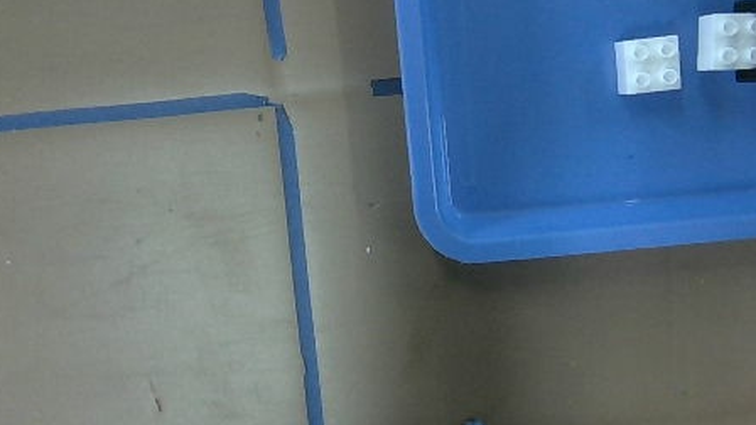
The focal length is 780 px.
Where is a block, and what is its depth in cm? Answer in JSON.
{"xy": [648, 63], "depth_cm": 46.4}
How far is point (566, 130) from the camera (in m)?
0.489
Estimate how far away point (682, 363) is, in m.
0.511
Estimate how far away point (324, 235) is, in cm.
50.0
